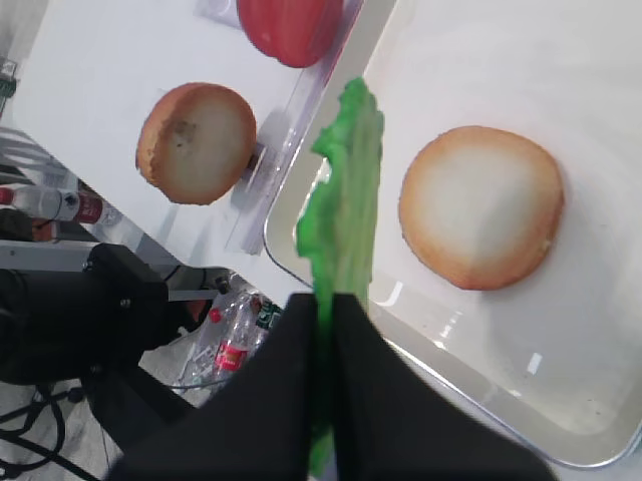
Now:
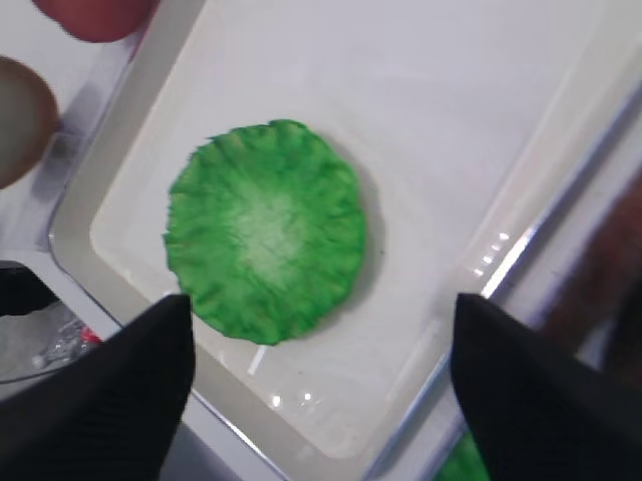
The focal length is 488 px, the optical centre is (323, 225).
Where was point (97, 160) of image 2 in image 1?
[300, 166]
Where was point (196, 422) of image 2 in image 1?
hidden
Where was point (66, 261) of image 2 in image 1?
[278, 255]
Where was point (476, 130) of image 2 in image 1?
out of view
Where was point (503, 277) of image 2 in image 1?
out of view
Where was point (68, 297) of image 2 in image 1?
[273, 290]
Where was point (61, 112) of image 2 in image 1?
[255, 134]
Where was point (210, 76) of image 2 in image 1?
[396, 81]
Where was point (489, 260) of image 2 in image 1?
out of view
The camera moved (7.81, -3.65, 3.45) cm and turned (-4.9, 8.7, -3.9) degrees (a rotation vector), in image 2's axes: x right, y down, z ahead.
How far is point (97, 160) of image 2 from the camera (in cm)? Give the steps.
Same point in image 1: (300, 166)
Lens distortion: small
Without the rotation = (300, 166) rotated by (4.9, -8.7, 3.9) degrees = (229, 117)
Parallax in x = 229 - 97 = 132 px
Pixels from centre = 229 - 323 = -94 px
Depth = (focal length · move right - pixels from centre · move ahead) / parallax = (488 · 7.81 - (-94) · 3.45) / 132 = (3811.28 - (-324.3)) / 132 = 4135.58 / 132 = 31.3 cm
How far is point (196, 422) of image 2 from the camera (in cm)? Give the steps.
Same point in image 1: hidden, so can't triangulate
Depth by eye ≈ 30.0 cm
